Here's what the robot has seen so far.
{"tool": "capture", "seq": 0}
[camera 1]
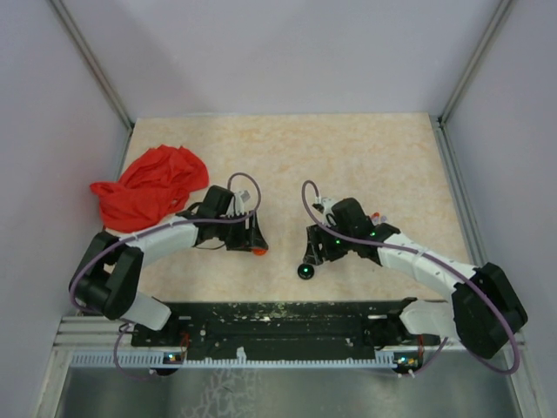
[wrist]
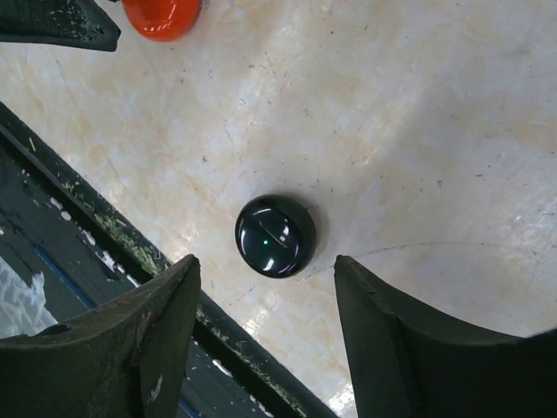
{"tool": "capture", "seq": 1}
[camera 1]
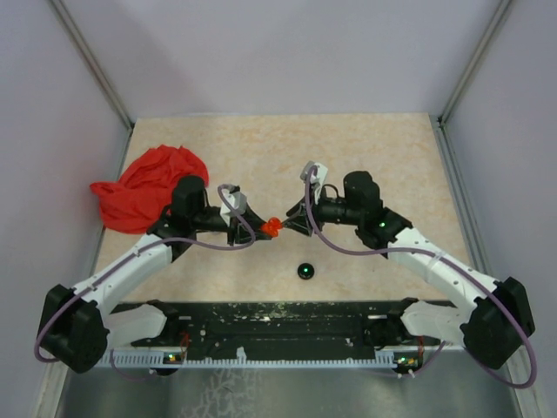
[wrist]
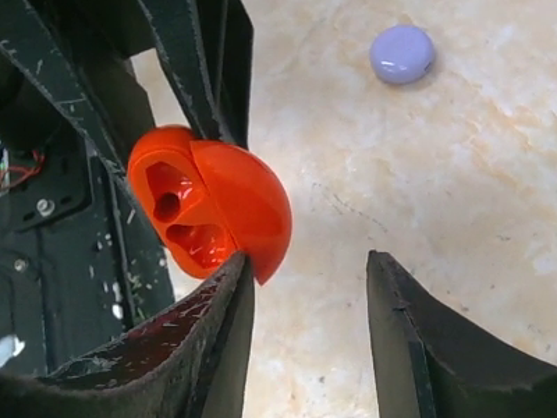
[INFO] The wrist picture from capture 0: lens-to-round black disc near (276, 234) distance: 19.2 centimeters
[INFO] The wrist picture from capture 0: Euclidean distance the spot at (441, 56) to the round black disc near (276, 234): 11.5 centimeters
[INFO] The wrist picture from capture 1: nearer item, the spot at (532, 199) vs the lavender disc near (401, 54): the spot at (532, 199)
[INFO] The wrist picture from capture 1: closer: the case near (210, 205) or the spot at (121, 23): the case near (210, 205)
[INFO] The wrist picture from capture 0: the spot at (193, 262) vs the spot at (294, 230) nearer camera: the spot at (193, 262)
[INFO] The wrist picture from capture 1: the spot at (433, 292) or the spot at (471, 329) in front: the spot at (471, 329)
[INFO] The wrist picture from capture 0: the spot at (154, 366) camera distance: 9.0 centimeters
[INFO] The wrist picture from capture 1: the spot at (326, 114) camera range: 43.0 centimeters
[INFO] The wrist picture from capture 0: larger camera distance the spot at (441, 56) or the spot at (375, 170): the spot at (375, 170)
